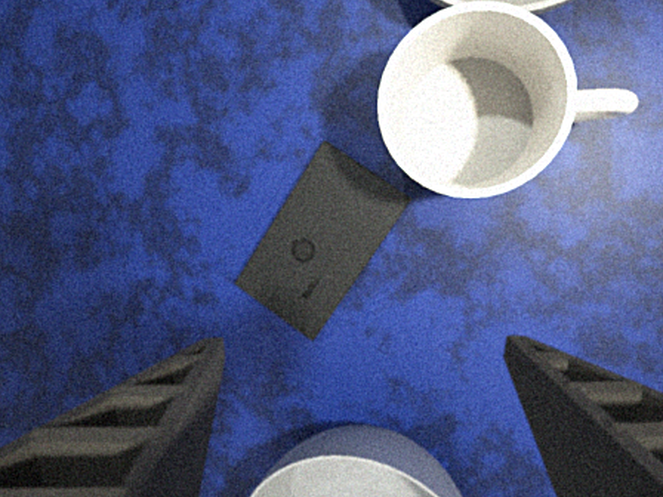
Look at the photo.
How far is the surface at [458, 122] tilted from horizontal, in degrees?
0
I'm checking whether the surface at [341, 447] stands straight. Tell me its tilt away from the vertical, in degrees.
3
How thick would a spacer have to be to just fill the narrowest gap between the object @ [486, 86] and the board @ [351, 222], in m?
0.02
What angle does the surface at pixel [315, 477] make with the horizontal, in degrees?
0
